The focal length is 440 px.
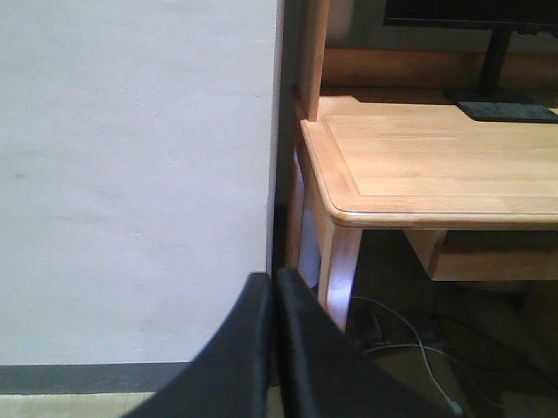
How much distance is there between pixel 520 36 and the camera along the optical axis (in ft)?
3.212

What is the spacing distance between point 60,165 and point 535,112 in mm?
889

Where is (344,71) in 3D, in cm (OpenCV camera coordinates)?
(14.3, -29.9, 95.3)

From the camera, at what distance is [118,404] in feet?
3.532

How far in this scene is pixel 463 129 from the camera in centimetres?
77.7

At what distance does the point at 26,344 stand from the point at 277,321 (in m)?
1.106

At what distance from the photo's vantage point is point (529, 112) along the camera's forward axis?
0.850 meters

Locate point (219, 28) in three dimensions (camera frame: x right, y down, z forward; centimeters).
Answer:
(-9.2, -28.0, 67.5)

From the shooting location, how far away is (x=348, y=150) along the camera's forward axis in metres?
0.681

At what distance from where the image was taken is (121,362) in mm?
1064

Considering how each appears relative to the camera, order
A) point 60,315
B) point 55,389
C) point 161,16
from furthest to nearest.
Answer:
point 55,389 > point 60,315 > point 161,16

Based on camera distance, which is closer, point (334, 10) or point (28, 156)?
point (28, 156)

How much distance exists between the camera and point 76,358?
1047mm

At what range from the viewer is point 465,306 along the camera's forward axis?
1469 mm

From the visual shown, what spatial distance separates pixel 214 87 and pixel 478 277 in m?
0.490

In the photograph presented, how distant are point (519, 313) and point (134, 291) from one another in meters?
1.098

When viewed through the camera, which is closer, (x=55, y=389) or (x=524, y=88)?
(x=524, y=88)

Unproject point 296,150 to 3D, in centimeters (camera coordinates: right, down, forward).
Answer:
(3.4, -11.1, 83.8)

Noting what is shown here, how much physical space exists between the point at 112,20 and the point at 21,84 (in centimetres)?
18.7

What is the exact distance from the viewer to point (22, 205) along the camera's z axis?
82.2 centimetres

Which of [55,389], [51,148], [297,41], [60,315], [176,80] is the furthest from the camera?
[55,389]

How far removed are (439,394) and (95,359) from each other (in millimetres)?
824

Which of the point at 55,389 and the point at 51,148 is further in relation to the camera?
the point at 55,389
